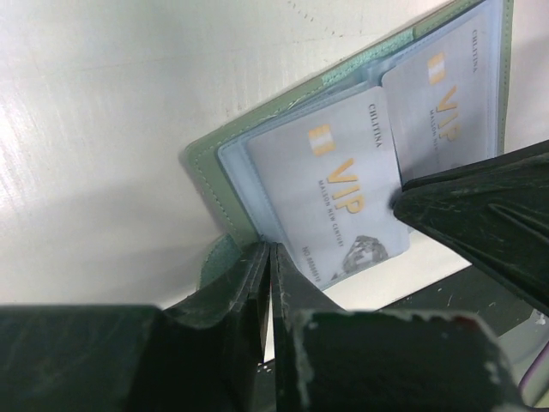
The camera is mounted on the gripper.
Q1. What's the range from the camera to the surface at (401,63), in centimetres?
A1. Maybe 13.4 centimetres.

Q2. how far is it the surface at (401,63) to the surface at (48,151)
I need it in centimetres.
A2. I'd say 13.0 centimetres.

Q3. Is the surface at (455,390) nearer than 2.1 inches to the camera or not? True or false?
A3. True.

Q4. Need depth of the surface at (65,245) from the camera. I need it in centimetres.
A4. Close to 11.3 centimetres.

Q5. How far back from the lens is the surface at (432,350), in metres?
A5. Roughly 0.031 metres from the viewpoint.

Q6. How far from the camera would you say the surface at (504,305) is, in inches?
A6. Somewhere near 12.7 inches.

